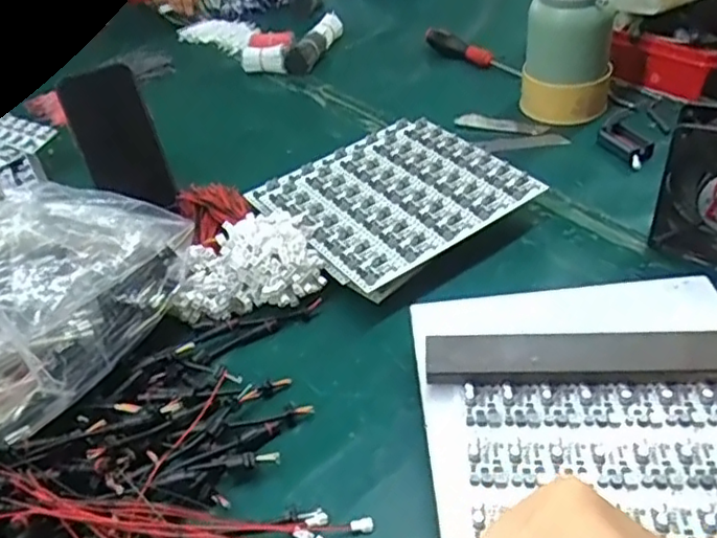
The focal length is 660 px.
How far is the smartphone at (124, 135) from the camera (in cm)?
65.4
